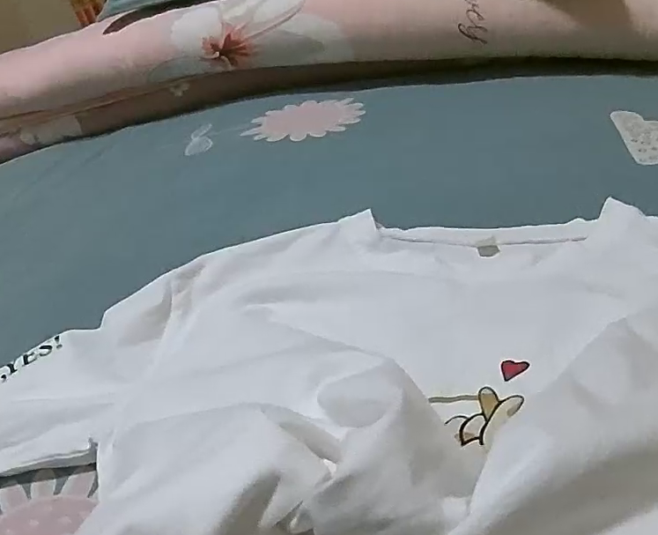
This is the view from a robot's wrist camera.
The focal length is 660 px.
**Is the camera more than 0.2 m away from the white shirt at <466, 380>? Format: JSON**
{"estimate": true}

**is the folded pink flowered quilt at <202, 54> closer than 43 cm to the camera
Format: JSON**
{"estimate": false}

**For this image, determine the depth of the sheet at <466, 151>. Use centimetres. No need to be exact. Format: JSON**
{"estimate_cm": 60}

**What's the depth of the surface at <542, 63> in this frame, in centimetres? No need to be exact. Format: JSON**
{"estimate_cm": 82}

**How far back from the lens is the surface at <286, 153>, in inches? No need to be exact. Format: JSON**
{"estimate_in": 27}

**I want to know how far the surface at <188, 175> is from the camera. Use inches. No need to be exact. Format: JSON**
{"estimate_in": 28}

